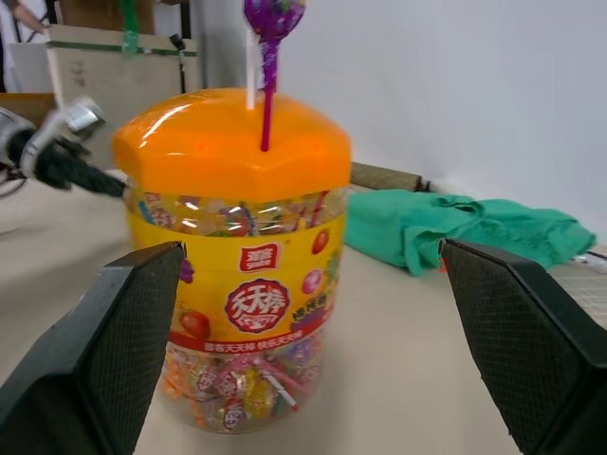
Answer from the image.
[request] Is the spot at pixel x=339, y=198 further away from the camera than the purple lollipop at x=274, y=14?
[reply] Yes.
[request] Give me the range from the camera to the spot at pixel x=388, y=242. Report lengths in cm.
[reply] Roughly 47.3 cm.
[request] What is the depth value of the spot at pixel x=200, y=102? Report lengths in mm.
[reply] Roughly 190 mm.
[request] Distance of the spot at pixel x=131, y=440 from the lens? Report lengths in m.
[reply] Roughly 0.068 m.
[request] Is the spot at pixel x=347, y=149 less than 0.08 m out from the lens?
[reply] No.
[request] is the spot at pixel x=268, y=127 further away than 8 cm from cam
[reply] Yes.
